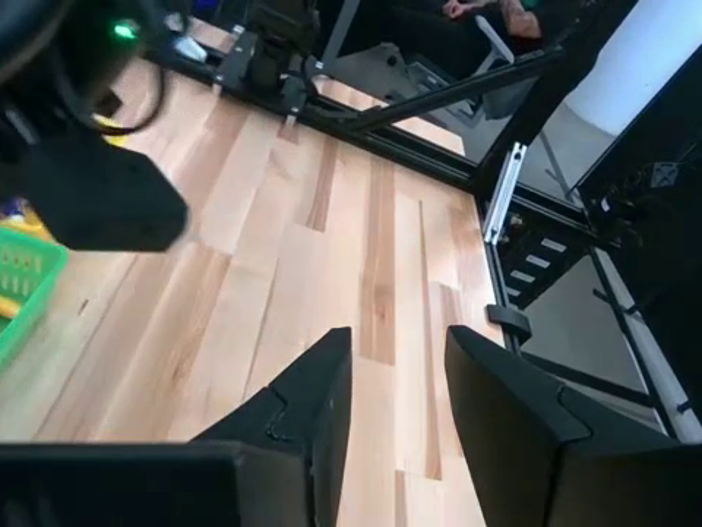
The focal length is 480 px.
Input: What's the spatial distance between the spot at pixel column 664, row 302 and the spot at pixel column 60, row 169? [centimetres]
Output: Roughly 266.8 cm.
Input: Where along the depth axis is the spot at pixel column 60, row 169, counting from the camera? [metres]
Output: The spot at pixel column 60, row 169 sits about 0.171 m away.
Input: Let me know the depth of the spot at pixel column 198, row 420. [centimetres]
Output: Around 34.8 cm.
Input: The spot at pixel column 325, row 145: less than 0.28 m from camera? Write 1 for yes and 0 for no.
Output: 0
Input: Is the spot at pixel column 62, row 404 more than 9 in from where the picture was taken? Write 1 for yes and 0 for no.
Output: 1
